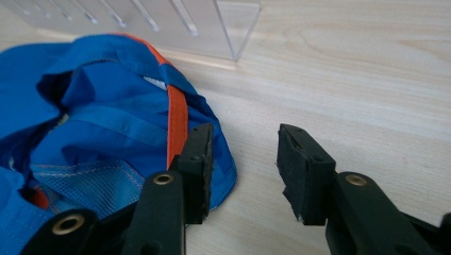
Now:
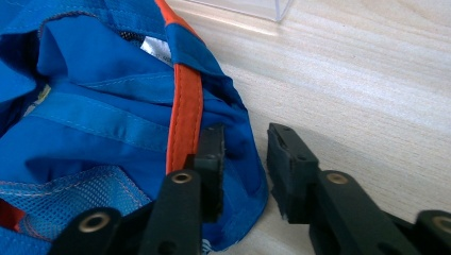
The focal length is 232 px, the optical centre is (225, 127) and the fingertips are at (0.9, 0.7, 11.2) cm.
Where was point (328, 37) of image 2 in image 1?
[267, 68]
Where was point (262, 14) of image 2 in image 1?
[223, 56]
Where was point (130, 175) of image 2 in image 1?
[133, 167]
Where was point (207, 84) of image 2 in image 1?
[189, 101]
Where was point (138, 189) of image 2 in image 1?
[140, 176]
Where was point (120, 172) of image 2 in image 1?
[126, 165]
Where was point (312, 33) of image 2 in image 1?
[257, 66]
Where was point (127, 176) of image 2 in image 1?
[131, 167]
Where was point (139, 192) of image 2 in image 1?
[141, 178]
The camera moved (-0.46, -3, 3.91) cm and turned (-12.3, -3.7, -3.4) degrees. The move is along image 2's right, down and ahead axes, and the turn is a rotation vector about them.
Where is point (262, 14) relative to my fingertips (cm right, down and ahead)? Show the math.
Same point in image 1: (223, 56)
Lens distortion: small, but the shift is too small to rely on once the turn is undone
Estimated depth: about 13.3 cm
Right of the camera = (x - centre x) * depth / focal length = (262 - 225) * 13.3 / 232 = 2.1 cm
Down from the camera = (y - centre y) * depth / focal length = (14 - 127) * 13.3 / 232 = -6.5 cm
From the fingertips = (right, down, depth) - fingertips = (2.1, -6.5, 13.3) - (0.9, 0.7, 11.2) = (1.2, -7.2, 2.1) cm
Between the fingers? no
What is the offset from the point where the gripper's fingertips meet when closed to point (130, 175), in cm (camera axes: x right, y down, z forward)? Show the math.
Same point in image 1: (133, 167)
Lens distortion: small
Corrected for the turn = (133, 167) rotated by (12.3, 3.7, 3.4) degrees = (150, 112)
Disparity in y = 112 - 175 = -63 px
Pixels from centre = 112 - 127 = -15 px
Depth = (focal length * move down - pixels from centre * move ahead) / disparity = (232 * (-3) - (-15) * 3.91) / (-63) = (-696 - (-58.65)) / (-63) = -637.35 / (-63) = 10.1 cm
Right of the camera = (x - centre x) * depth / focal length = (130 - 225) * 10.1 / 232 = -4.1 cm
Down from the camera = (y - centre y) * depth / focal length = (175 - 127) * 10.1 / 232 = 2.1 cm
From the fingertips = (right, down, depth) - fingertips = (-4.1, 2.1, 10.1) - (0.9, 0.7, 11.2) = (-5.0, 1.4, -1.1) cm
Between the fingers? no
